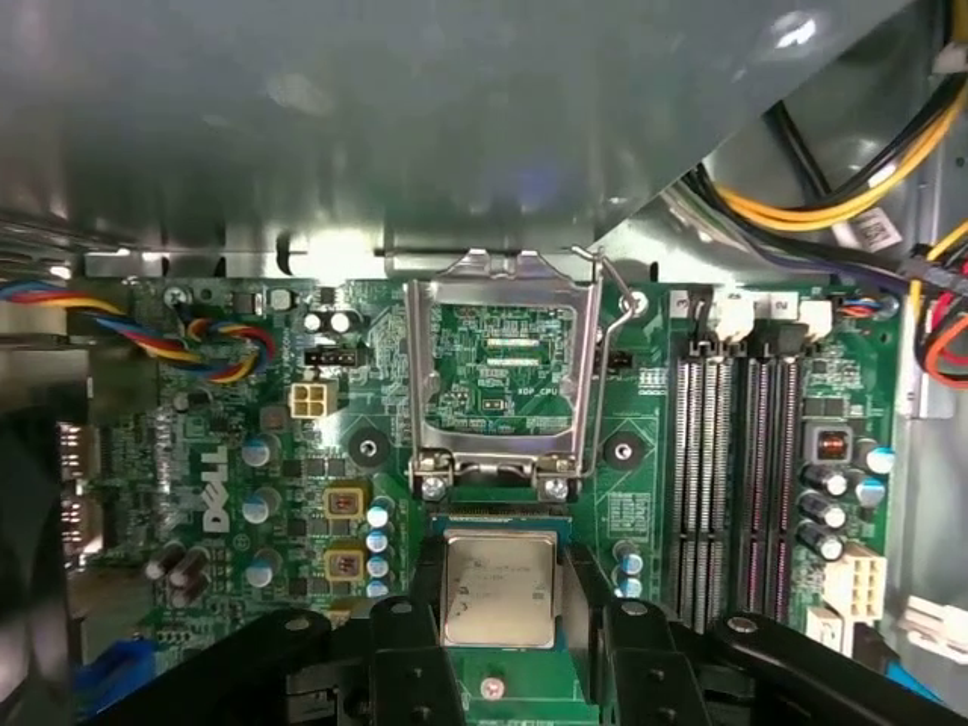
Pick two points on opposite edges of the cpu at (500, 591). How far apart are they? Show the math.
Physical span ≈ 3.1 cm
Edges: (499, 646), (502, 530)
Apparent span = sqrt((502 - 499)^2 + (646 - 530)^2) = 116 px
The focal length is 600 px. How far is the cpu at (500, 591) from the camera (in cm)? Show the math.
Distance from the camera = focal length * physical span / apparent span = 600 * 3.1 / 116 = 16.0 cm
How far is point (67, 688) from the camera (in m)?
0.131
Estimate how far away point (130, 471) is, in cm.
17.9
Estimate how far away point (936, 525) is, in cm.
19.3
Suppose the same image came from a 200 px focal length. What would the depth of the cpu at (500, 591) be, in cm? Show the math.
Distance from the camera = focal length * physical span / apparent span = 200 * 3.1 / 116 = 5.3 cm
